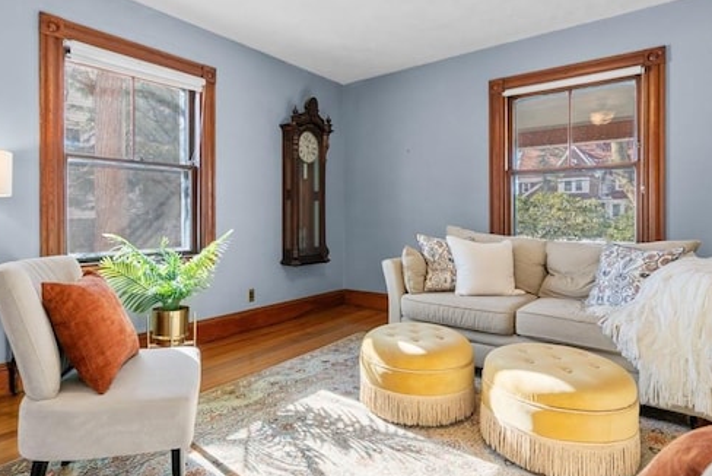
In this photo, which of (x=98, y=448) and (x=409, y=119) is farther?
(x=409, y=119)

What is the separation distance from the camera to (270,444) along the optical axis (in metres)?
2.01

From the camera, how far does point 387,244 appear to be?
4.81 m

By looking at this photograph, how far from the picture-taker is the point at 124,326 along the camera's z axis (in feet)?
5.46

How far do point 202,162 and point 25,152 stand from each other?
4.14 ft

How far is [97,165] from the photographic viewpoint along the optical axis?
297cm

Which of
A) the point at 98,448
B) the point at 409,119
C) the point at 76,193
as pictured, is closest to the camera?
the point at 98,448

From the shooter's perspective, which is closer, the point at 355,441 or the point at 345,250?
the point at 355,441

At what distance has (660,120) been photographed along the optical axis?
3.33 meters

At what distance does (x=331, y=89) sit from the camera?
492cm

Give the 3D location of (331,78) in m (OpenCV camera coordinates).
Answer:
(-0.28, -1.83, 4.83)

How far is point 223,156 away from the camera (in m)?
3.71

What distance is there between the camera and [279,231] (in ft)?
14.1

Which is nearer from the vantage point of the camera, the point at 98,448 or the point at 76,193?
the point at 98,448

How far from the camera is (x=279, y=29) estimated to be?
11.6 feet

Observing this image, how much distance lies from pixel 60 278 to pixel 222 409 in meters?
1.09

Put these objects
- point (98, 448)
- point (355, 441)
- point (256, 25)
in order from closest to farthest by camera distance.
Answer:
point (98, 448), point (355, 441), point (256, 25)

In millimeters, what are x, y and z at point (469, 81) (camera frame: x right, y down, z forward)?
(1080, -1519, 4168)

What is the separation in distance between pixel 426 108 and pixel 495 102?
2.33 feet

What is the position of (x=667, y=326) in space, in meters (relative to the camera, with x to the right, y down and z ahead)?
(1.49, 0.42, 2.21)

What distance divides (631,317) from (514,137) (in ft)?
7.05

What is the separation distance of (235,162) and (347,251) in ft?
6.05

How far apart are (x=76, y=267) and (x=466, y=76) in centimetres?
368
